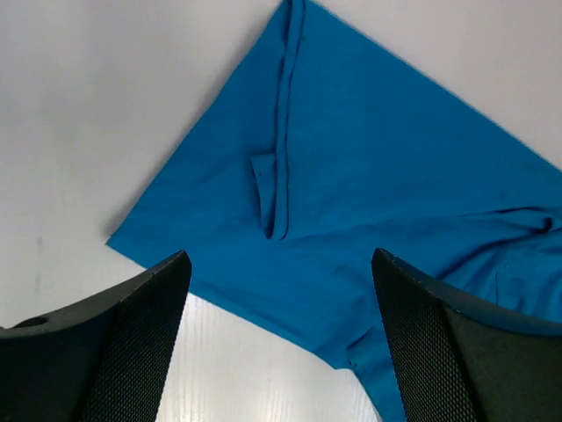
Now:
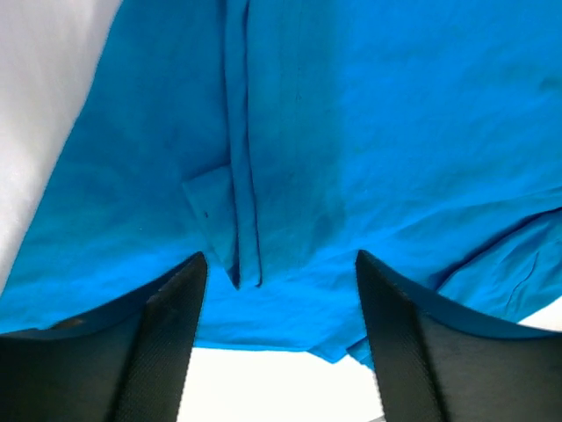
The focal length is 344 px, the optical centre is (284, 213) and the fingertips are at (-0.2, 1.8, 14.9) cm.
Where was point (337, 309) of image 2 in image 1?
[339, 302]
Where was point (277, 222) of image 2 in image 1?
[299, 189]
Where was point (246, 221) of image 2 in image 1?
[281, 183]
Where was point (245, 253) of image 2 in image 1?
[279, 203]
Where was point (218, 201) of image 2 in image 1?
[267, 169]
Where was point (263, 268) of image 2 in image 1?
[289, 217]
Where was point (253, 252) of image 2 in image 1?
[284, 204]
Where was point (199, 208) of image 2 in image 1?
[256, 172]
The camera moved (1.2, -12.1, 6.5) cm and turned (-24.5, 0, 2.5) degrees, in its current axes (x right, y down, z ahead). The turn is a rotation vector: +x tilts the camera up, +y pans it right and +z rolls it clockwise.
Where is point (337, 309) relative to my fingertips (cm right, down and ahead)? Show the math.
Same point in image 1: (339, 302)
Lens distortion: small
Corrected for the turn = (339, 302) rotated by (24.5, 0, -2.5) degrees = (339, 150)
Disparity in y = 150 - 309 = -159 px
Pixels from centre = 150 - 213 = -63 px
Depth = (focal length * move down - pixels from centre * move ahead) / disparity = (344 * (-12.1) - (-63) * 6.5) / (-159) = (-4162.4 - (-409.5)) / (-159) = -3752.9 / (-159) = 23.6 cm
Right of the camera = (x - centre x) * depth / focal length = (337 - 284) * 23.6 / 344 = 3.6 cm
Down from the camera = (y - centre y) * depth / focal length = (309 - 213) * 23.6 / 344 = 6.6 cm
From the fingertips = (right, down, depth) - fingertips = (3.6, 6.6, 23.6) - (-0.2, 1.8, 14.9) = (3.8, 4.8, 8.7) cm
Between the fingers? no
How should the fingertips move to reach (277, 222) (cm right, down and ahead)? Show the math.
Same point in image 1: (299, 189)
Lens distortion: small
Corrected for the turn = (299, 189) rotated by (24.5, 0, -2.5) degrees = (296, 26)
Disparity in y = 26 - 222 = -196 px
Pixels from centre = 26 - 213 = -187 px
Depth = (focal length * move down - pixels from centre * move ahead) / disparity = (344 * (-12.1) - (-187) * 6.5) / (-196) = (-4162.4 - (-1215.5)) / (-196) = -2946.9 / (-196) = 15.0 cm
Right of the camera = (x - centre x) * depth / focal length = (277 - 284) * 15.0 / 344 = -0.3 cm
Down from the camera = (y - centre y) * depth / focal length = (222 - 213) * 15.0 / 344 = 0.4 cm
From the fingertips = (right, down, depth) - fingertips = (-0.3, 0.4, 15.0) - (-0.2, 1.8, 14.9) = (-0.1, -1.4, 0.1) cm
Between the fingers? maybe
